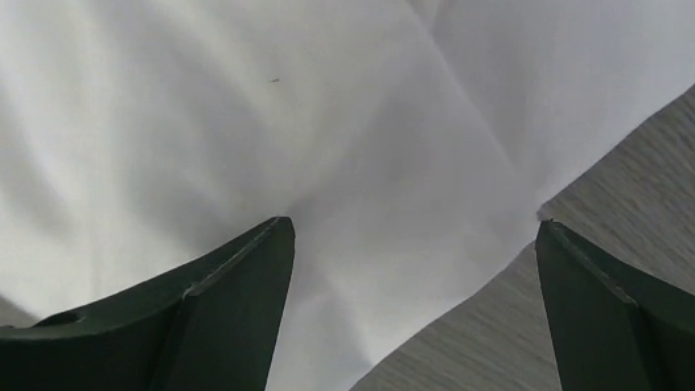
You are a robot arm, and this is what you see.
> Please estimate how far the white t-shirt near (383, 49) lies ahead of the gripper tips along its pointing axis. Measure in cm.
about 3.0 centimetres
